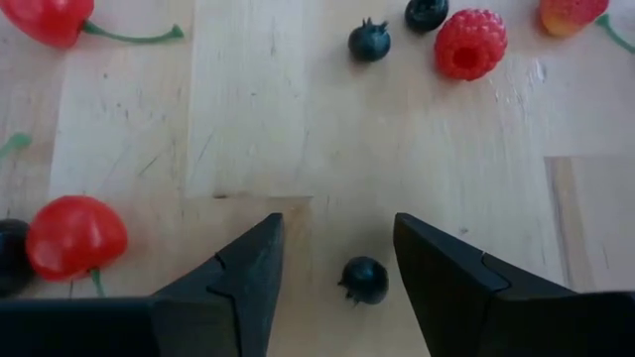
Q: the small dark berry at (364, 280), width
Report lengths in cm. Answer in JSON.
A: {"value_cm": 1.5}
